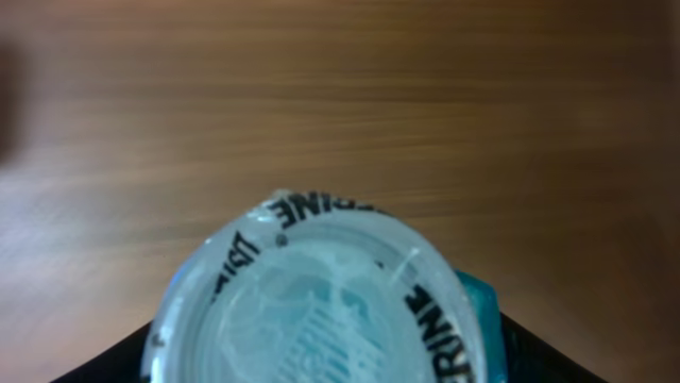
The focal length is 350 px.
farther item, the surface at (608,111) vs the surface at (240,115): The surface at (608,111).
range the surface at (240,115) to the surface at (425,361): 12.1in.
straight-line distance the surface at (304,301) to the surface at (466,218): 13.1in.
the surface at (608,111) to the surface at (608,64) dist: 2.2in.
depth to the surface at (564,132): 15.5in.
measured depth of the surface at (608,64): 16.1in.
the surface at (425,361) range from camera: 2.4in.
